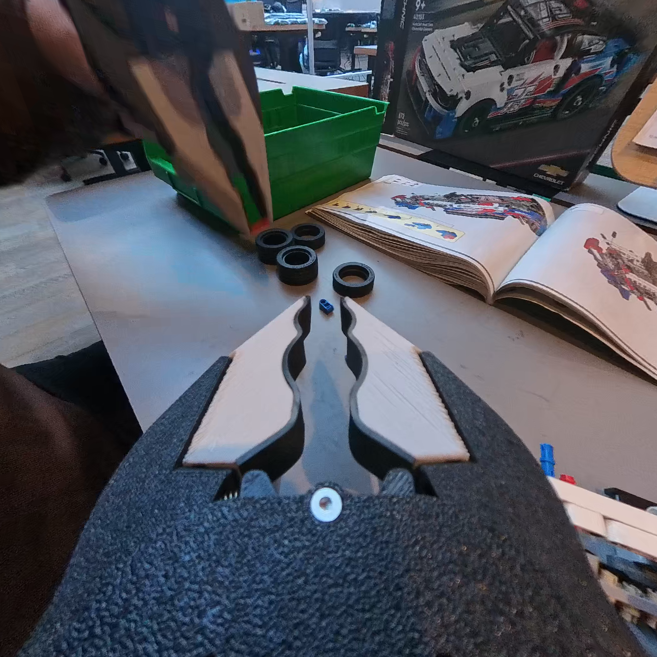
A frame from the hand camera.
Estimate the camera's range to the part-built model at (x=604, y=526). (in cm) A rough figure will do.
12 cm
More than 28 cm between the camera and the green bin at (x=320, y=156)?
Yep
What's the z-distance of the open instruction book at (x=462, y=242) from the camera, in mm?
282 mm
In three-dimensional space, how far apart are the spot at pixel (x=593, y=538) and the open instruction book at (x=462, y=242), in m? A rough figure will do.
0.24 m
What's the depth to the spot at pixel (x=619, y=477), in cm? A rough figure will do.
17 cm
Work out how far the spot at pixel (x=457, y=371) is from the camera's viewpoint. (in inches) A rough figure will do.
9 in
